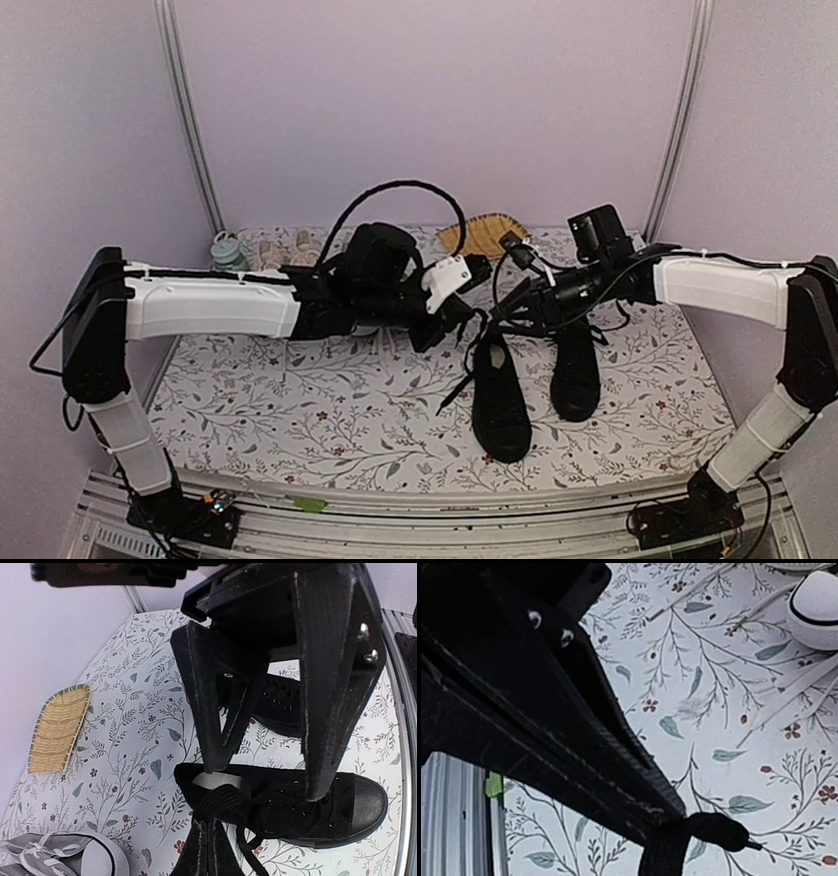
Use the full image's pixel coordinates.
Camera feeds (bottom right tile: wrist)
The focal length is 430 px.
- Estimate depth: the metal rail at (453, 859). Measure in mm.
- 397 mm
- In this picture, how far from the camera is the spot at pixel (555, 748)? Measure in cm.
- 10.1 cm
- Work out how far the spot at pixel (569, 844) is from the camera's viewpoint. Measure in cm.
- 34.4 cm
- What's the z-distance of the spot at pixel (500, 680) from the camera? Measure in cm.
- 9.7 cm
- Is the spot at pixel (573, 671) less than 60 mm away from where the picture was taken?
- No
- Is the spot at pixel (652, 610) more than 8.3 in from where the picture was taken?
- Yes
